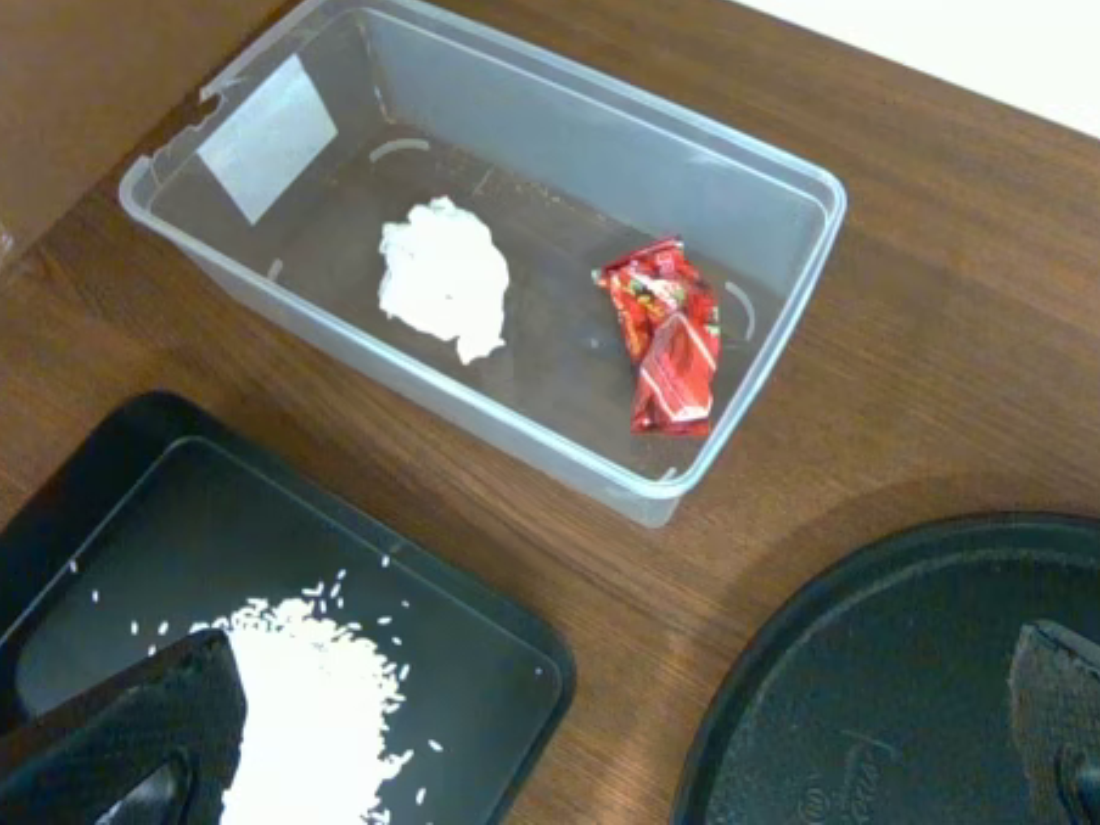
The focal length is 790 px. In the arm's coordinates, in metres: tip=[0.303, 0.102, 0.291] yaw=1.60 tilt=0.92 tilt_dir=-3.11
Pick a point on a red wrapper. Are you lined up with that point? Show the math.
Red wrapper: pixel (660, 293)
Spot straight below the gripper: (631, 750)
Offset right in the picture: about 0.015 m
Offset up in the picture: about 0.224 m
Picture right, in the arm's axes = (cos(yaw), sin(yaw)) = (cos(1.60), sin(1.60)) = (-0.029, 1.000)
Picture up, in the arm's axes = (-sin(yaw), cos(yaw)) = (-1.000, -0.029)
Move = offset right * picture right + offset up * picture up = 0.015 * (-0.029, 1.000) + 0.224 * (-1.000, -0.029) = (-0.224, 0.009) m
Target = tip + move = (0.303, 0.102) + (-0.224, 0.009) = (0.079, 0.111) m
Length of the move = sqrt((-0.224)^2 + 0.009^2) = 0.224 m
Lined up (within 0.02 m)? 0.224 >= 0.02, so no
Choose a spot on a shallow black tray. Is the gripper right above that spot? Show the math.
Shallow black tray: pixel (174, 524)
Spot straight below the gripper: (631, 750)
Offset right in the picture: about -0.234 m
Offset up in the picture: about 0.103 m
Picture right, in the arm's axes = (cos(yaw), sin(yaw)) = (cos(1.60), sin(1.60)) = (-0.029, 1.000)
Picture up, in the arm's axes = (-sin(yaw), cos(yaw)) = (-1.000, -0.029)
Move = offset right * picture right + offset up * picture up = -0.234 * (-0.029, 1.000) + 0.103 * (-1.000, -0.029) = (-0.096, -0.237) m
Target = tip + move = (0.303, 0.102) + (-0.096, -0.237) = (0.207, -0.135) m
Length of the move = sqrt((-0.096)^2 + (-0.237)^2) = 0.256 m
Lined up (within 0.02 m)? 0.256 >= 0.02, so no
